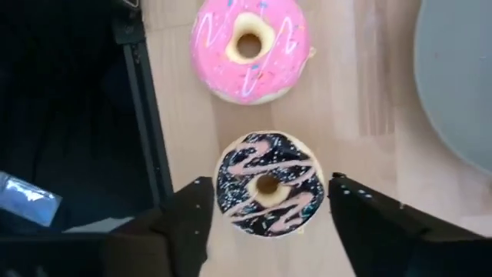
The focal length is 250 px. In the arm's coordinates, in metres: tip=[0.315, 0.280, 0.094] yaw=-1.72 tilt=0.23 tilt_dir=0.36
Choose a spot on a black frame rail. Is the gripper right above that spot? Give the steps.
Black frame rail: at (146, 115)
Where the gripper would land: (272, 152)
Offset right in the image: about -0.104 m
Offset up in the image: about 0.022 m
Image right, in the arm's axes = (cos(yaw), sin(yaw)) = (cos(-1.72), sin(-1.72)) = (-0.149, -0.989)
Image up, in the arm's axes = (-sin(yaw), cos(yaw)) = (0.989, -0.149)
Move = offset right * image right + offset up * image up = -0.104 * (-0.149, -0.989) + 0.022 * (0.989, -0.149) = (0.037, 0.100) m
Goal = tip + move = (0.315, 0.280) + (0.037, 0.100) = (0.352, 0.380) m
Distance to move = sqrt(0.037^2 + 0.100^2) = 0.107 m
Lined up (within 0.02 m)? 0.107 >= 0.02, so no
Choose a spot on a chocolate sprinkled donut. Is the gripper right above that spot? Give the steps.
Chocolate sprinkled donut: at (268, 171)
Where the gripper would land: (272, 152)
Offset right in the image: about -0.002 m
Offset up in the image: about -0.013 m
Image right, in the arm's axes = (cos(yaw), sin(yaw)) = (cos(-1.72), sin(-1.72)) = (-0.149, -0.989)
Image up, in the arm's axes = (-sin(yaw), cos(yaw)) = (0.989, -0.149)
Move = offset right * image right + offset up * image up = -0.002 * (-0.149, -0.989) + (-0.013) * (0.989, -0.149) = (-0.013, 0.004) m
Goal = tip + move = (0.315, 0.280) + (-0.013, 0.004) = (0.302, 0.284) m
Distance to move = sqrt((-0.013)^2 + 0.004^2) = 0.014 m
Lined up (within 0.02 m)? 0.014 < 0.02, so yes
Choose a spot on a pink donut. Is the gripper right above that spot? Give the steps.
Pink donut: at (250, 46)
Where the gripper would land: (272, 152)
Offset right in the image: about -0.017 m
Offset up in the image: about 0.072 m
Image right, in the arm's axes = (cos(yaw), sin(yaw)) = (cos(-1.72), sin(-1.72)) = (-0.149, -0.989)
Image up, in the arm's axes = (-sin(yaw), cos(yaw)) = (0.989, -0.149)
Move = offset right * image right + offset up * image up = -0.017 * (-0.149, -0.989) + 0.072 * (0.989, -0.149) = (0.074, 0.006) m
Goal = tip + move = (0.315, 0.280) + (0.074, 0.006) = (0.389, 0.286) m
Distance to move = sqrt(0.074^2 + 0.006^2) = 0.074 m
Lined up (within 0.02 m)? 0.074 >= 0.02, so no
